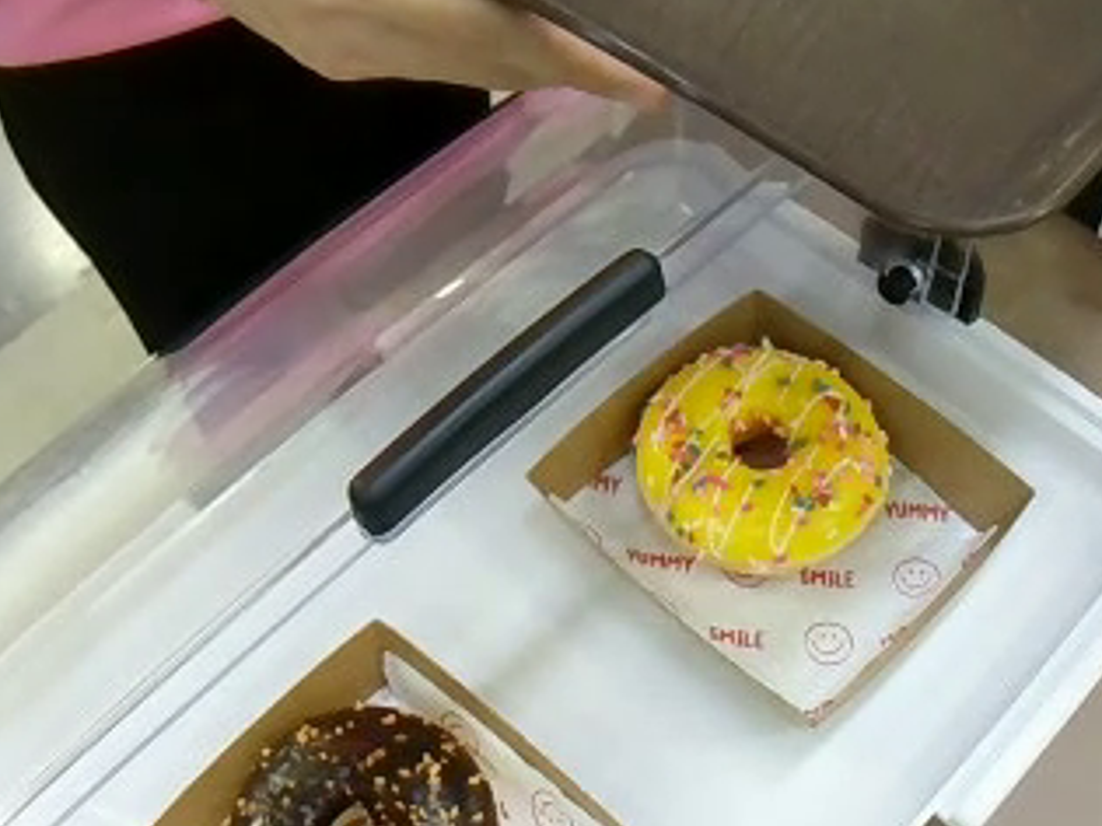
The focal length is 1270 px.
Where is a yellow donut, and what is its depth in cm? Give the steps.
Position in the image: (764, 463)
Endpoints: (678, 376), (846, 544)
Size in the image = sqrt((846 - 678)**2 + (544 - 376)**2) = 238 px
True size ~ 9.0 cm
Distance = focal length * true size / size in the image = 1270 * 9.0 / 238 = 48.0 cm
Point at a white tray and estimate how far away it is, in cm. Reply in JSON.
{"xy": [771, 813], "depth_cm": 43.1}
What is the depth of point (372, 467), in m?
0.269
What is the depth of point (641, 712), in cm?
44.9
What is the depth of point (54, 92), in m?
0.651
